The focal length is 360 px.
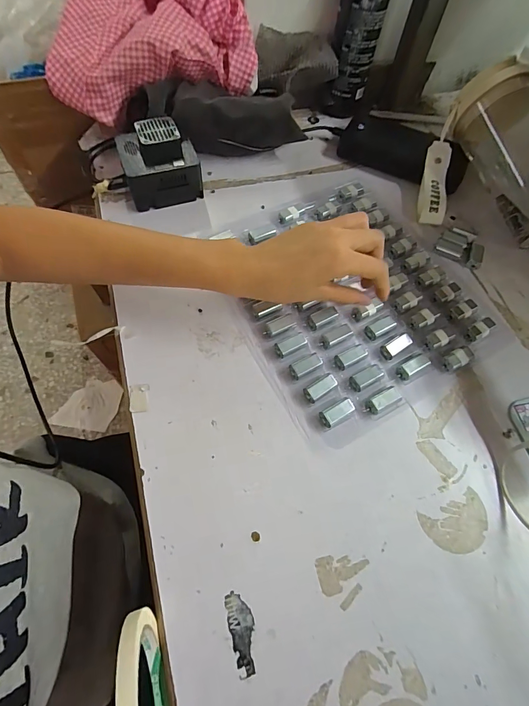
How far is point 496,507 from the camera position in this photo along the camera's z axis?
0.922ft

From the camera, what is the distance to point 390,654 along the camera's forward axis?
23.5 cm

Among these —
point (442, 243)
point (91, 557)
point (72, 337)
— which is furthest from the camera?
point (72, 337)

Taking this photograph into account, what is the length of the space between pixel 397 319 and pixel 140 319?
0.247 meters

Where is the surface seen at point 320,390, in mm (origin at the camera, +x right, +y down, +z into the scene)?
(48, 32, 303)

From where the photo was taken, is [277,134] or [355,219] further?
[277,134]

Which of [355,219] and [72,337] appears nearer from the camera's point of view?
[355,219]

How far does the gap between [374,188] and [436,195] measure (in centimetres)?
7.0

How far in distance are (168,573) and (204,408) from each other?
4.73 inches

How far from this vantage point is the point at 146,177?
0.366 m

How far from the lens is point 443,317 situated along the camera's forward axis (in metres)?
0.352

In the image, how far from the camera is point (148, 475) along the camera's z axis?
0.276 m

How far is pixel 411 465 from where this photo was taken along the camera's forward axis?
0.291m

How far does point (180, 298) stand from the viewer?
0.350 m

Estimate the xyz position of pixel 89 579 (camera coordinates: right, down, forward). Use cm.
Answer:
(-15.8, 20.5, 32.2)

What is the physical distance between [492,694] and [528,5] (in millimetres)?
784

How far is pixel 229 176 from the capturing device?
1.428 feet

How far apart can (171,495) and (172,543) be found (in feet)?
0.106

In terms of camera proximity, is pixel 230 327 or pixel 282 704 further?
pixel 230 327

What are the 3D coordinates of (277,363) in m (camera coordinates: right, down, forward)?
(0.012, 0.010, 0.325)

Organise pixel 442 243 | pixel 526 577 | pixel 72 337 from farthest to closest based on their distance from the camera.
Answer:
pixel 72 337 > pixel 442 243 > pixel 526 577

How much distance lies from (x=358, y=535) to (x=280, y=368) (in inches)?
5.74

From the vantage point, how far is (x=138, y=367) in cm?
31.5
